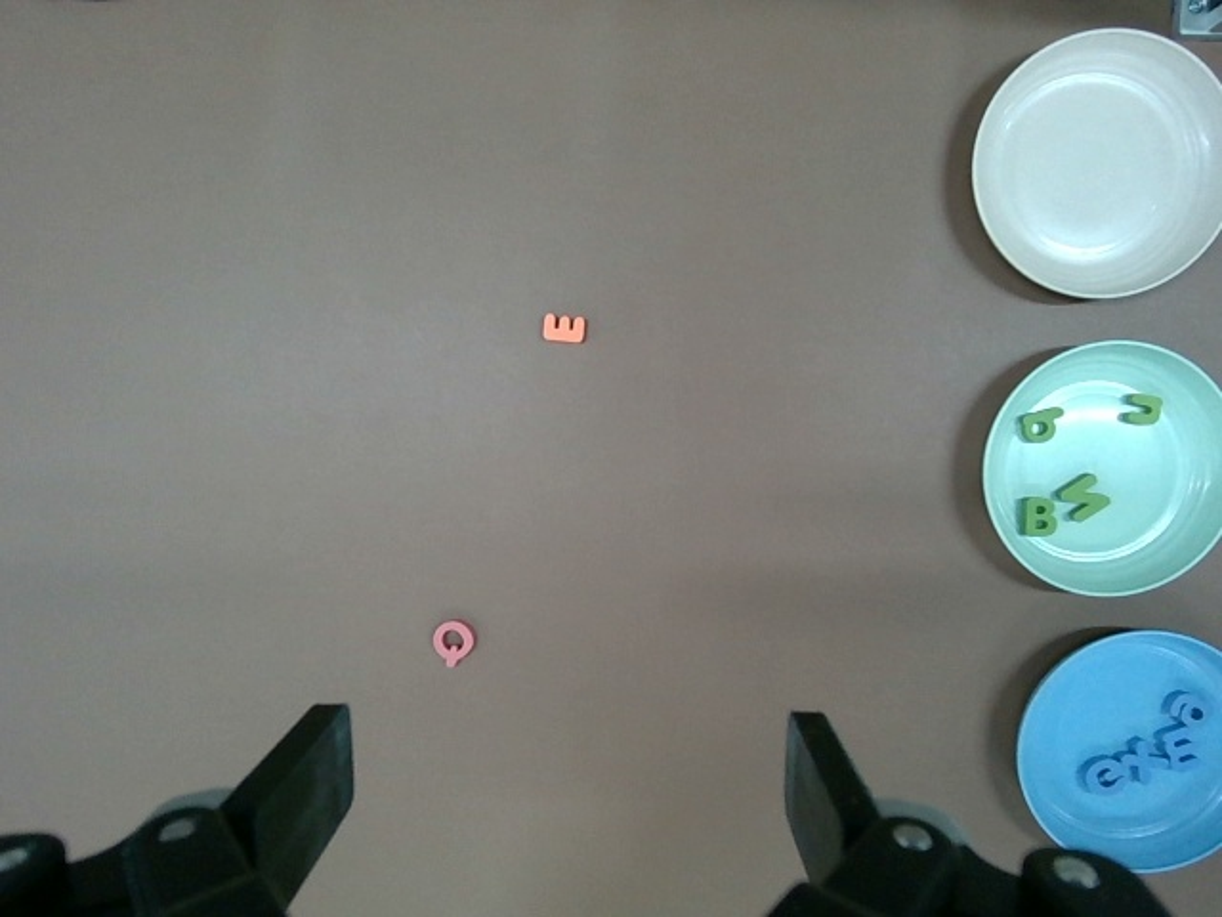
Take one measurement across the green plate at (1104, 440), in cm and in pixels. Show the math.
Physical span ≈ 19.7 cm
Edges: (1102, 342), (1102, 595)
Span in the image = 595 − 342 = 253 px
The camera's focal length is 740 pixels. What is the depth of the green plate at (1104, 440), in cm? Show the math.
Depth = focal length × physical span ÷ span in the image = 740 × 19.7 ÷ 253 = 57.6 cm
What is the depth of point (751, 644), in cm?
60.7
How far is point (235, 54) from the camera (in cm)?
58.2
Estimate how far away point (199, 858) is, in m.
0.098
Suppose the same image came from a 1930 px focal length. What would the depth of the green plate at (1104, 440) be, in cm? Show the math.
Depth = focal length × physical span ÷ span in the image = 1930 × 19.7 ÷ 253 = 150.3 cm
